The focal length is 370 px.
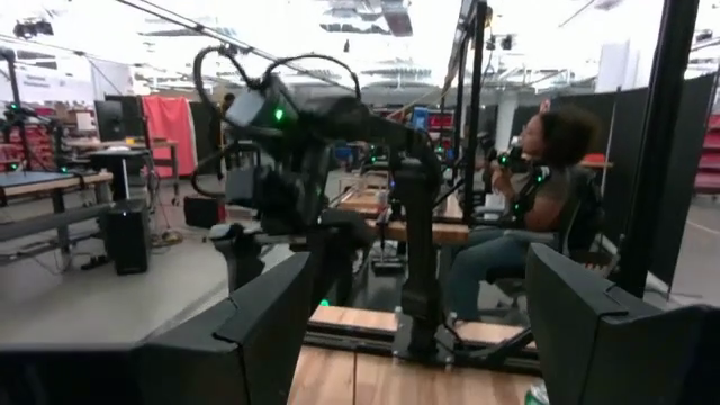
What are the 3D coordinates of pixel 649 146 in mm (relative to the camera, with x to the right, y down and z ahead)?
(480, -98, 602)

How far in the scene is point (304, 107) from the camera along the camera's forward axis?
1.295 feet

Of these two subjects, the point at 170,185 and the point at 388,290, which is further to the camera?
the point at 170,185

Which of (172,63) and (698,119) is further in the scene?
(172,63)

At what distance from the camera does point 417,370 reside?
73.6 centimetres

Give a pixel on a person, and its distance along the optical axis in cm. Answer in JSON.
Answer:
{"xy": [545, 210], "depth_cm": 178.0}

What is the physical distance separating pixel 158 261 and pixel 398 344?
3.318m

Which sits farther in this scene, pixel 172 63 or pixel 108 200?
pixel 172 63

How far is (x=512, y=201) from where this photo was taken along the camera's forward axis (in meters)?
1.845

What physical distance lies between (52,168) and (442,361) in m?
4.039

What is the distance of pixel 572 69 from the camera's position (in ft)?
15.043

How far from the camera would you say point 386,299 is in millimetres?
2517

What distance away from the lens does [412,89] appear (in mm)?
5166

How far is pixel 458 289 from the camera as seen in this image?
6.181ft

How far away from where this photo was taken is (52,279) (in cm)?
299.0

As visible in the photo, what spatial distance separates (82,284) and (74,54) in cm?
338.5

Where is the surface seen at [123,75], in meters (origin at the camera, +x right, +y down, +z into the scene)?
(-3.325, -1.802, 5.016)

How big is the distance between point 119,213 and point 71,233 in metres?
0.903
